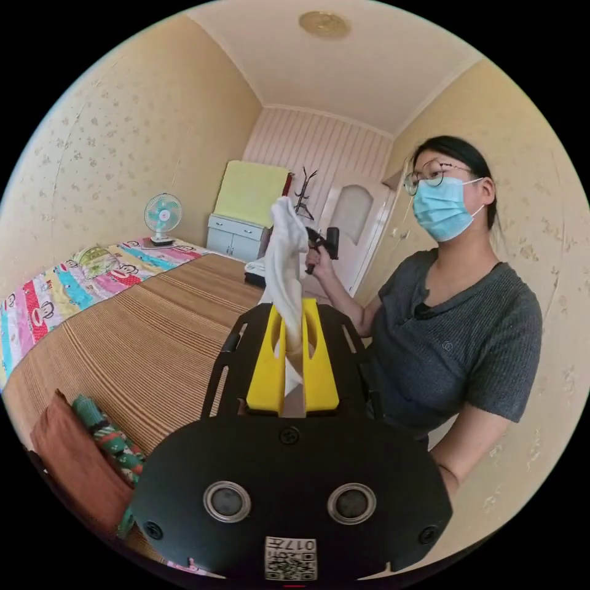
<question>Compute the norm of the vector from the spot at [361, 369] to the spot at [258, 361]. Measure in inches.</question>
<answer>Roughly 1.9 in</answer>
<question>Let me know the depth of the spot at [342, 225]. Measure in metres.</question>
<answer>Roughly 2.401 m</answer>
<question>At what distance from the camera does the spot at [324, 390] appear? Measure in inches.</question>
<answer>Roughly 2.6 in</answer>
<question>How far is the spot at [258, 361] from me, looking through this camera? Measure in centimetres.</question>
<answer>Roughly 7.7 cm</answer>
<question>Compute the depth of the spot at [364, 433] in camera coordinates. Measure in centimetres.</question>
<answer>Roughly 4.5 cm</answer>
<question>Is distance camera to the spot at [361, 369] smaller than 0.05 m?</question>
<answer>No</answer>
